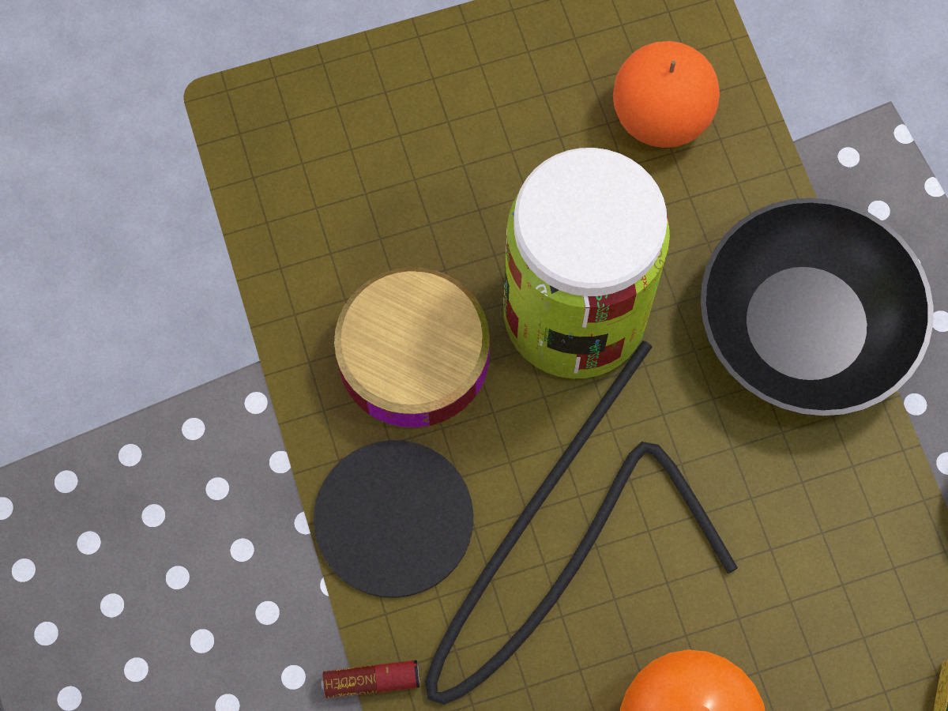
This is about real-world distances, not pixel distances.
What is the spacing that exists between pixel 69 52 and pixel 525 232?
1077mm

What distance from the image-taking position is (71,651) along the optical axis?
2.911 feet

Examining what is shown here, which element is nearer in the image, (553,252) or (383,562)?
(553,252)

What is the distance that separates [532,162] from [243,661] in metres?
0.331

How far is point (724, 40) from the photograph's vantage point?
3.296 feet

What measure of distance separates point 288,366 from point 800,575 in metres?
0.305

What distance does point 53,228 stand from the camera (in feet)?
5.547

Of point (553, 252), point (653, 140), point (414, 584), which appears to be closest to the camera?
point (553, 252)

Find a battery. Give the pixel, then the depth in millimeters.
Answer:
(370, 679), 868 millimeters

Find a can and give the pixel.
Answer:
(412, 347)

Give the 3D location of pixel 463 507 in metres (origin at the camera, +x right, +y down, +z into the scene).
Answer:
(-0.006, 0.083, 0.908)

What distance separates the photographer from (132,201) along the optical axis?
66.95 inches

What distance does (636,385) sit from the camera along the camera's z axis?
93.4 centimetres

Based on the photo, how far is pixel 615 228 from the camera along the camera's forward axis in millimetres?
813

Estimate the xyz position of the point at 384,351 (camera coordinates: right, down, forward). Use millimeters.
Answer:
(-49, -2, 904)

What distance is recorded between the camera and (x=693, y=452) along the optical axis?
92.2cm

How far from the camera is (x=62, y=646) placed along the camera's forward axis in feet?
2.914

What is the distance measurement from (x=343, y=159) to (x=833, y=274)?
0.292 meters
